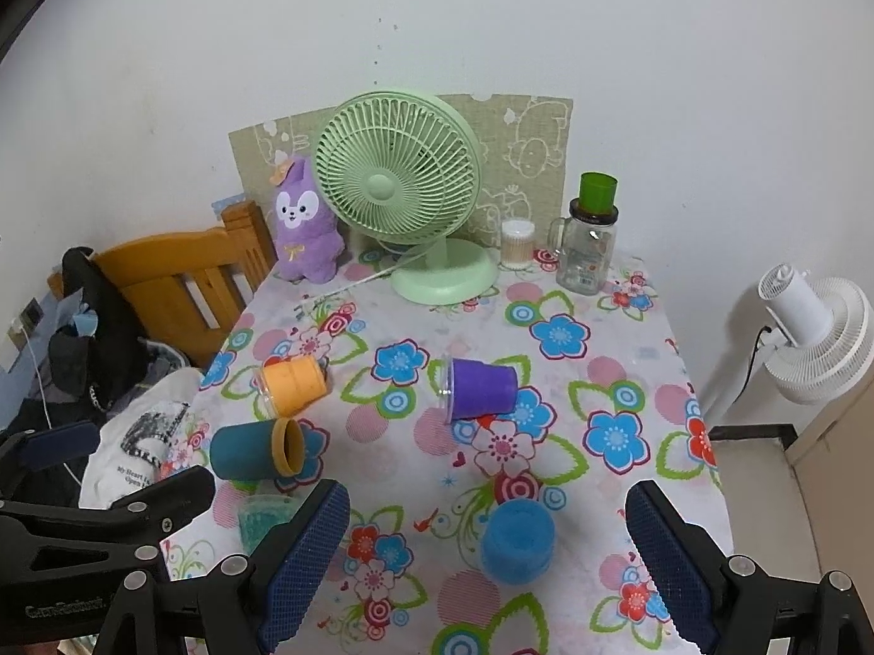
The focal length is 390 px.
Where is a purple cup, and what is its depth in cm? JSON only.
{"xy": [481, 387], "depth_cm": 40.6}
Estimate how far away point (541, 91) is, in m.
0.469
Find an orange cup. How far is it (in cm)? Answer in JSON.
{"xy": [295, 382], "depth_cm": 41.9}
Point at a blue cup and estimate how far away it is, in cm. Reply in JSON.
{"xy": [517, 540], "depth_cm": 28.1}
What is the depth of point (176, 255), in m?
0.625
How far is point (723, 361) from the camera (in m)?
0.900
